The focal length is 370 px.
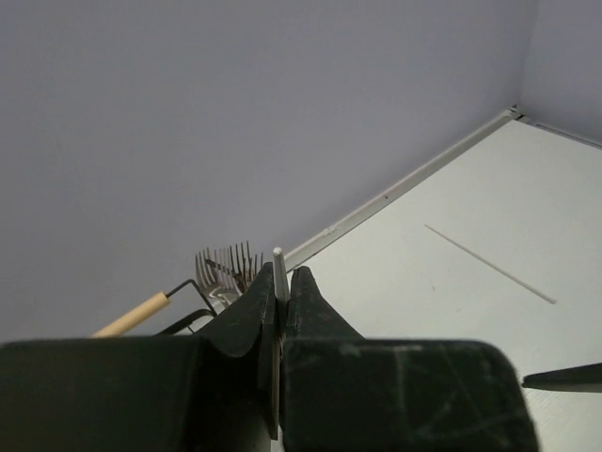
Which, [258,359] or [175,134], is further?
[175,134]

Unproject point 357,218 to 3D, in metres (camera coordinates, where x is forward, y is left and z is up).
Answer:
(0.728, -0.107, 0.024)

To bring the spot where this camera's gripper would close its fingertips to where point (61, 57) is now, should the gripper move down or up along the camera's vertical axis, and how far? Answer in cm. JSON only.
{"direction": "up", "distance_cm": 19.2}

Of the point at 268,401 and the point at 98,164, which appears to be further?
the point at 98,164

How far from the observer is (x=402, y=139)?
71.4 centimetres

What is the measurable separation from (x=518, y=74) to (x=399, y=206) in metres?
0.422

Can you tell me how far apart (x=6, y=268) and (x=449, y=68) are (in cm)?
76.0

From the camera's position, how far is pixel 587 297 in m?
0.509

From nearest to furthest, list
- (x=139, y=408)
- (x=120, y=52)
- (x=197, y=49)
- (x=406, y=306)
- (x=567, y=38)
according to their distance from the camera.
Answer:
1. (x=139, y=408)
2. (x=120, y=52)
3. (x=197, y=49)
4. (x=406, y=306)
5. (x=567, y=38)

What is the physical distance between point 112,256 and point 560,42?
2.938 ft

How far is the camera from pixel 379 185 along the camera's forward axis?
751 millimetres

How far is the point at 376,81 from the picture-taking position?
604 millimetres

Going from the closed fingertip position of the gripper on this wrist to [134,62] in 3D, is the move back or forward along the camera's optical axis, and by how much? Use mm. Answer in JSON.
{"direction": "forward", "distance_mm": 255}

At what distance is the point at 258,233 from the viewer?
0.641 m

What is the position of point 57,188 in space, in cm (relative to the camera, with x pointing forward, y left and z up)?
(43.1, 29.1, 5.0)

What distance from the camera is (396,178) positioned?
767 mm

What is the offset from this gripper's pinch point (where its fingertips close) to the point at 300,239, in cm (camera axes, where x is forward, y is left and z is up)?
(55.9, 0.0, 0.0)

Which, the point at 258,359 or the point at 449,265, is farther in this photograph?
the point at 449,265

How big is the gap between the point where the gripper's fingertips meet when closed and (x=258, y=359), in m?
0.077

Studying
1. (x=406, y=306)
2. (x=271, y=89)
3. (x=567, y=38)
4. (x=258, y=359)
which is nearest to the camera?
(x=258, y=359)

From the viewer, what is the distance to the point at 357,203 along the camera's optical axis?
745mm

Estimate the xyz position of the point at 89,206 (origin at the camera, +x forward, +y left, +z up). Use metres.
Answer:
(0.463, 0.271, 0.031)

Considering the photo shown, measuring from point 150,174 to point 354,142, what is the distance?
34.6cm

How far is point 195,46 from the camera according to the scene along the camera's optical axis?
1.410 ft

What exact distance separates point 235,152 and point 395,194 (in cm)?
35.9

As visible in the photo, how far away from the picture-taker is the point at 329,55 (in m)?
0.531

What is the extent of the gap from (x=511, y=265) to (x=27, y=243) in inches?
26.55
